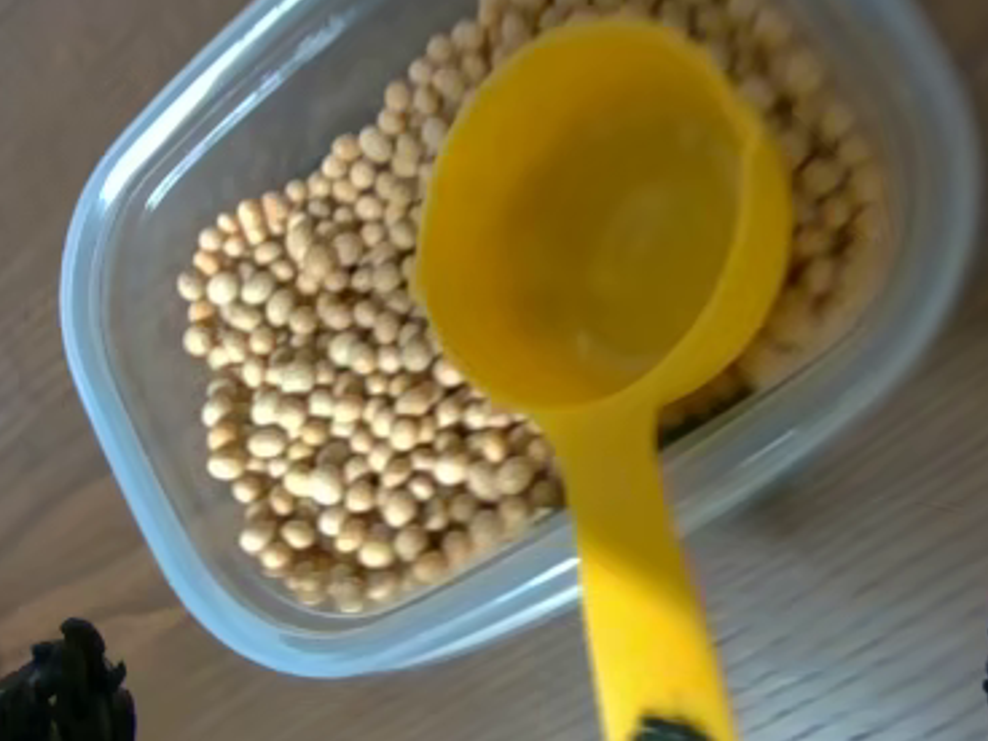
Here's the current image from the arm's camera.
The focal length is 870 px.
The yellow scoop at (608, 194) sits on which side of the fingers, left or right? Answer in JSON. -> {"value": "right"}
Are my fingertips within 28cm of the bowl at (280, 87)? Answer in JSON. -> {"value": true}
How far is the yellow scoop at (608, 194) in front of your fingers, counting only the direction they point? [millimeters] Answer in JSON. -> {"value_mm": 88}
